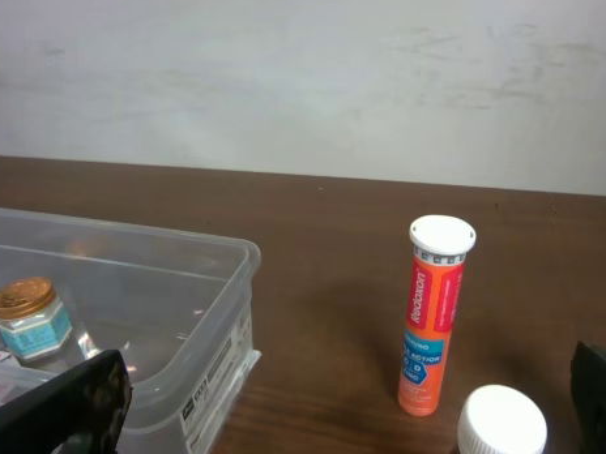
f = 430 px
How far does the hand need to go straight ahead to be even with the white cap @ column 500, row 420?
~0.036 m.
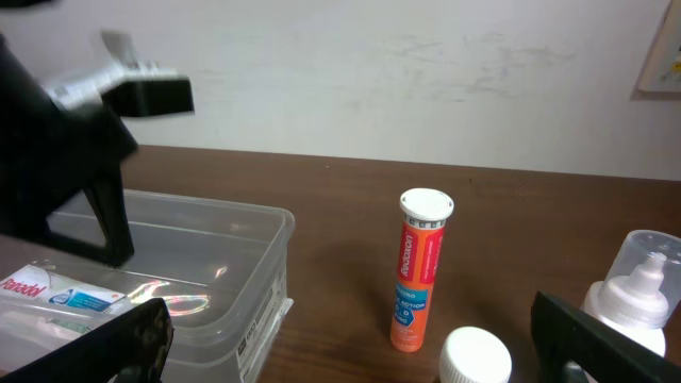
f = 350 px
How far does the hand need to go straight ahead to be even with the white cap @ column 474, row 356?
~0.036 m.
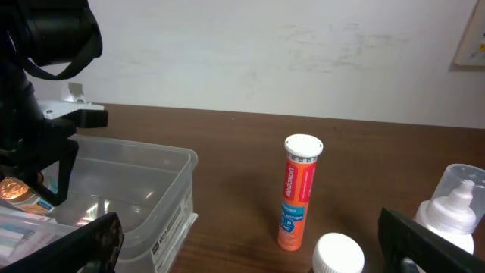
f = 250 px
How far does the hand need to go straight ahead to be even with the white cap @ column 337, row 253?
~0.036 m.
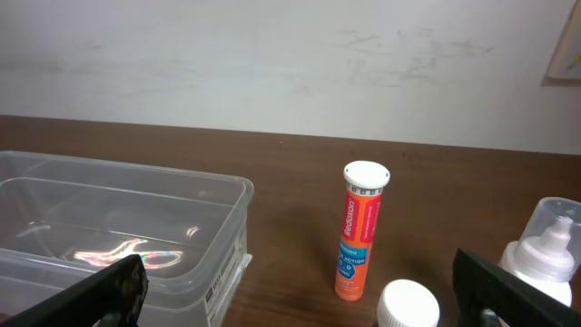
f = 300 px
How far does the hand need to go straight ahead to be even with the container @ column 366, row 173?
~0.127 m.
